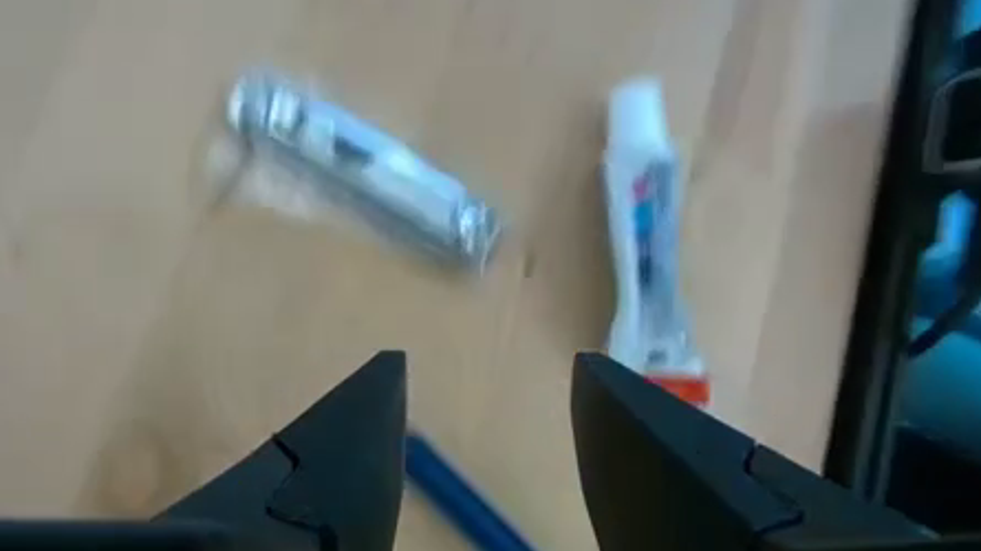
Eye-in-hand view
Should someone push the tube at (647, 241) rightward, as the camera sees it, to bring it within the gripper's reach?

no

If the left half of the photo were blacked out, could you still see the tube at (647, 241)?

yes

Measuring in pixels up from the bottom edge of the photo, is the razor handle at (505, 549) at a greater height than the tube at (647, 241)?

no

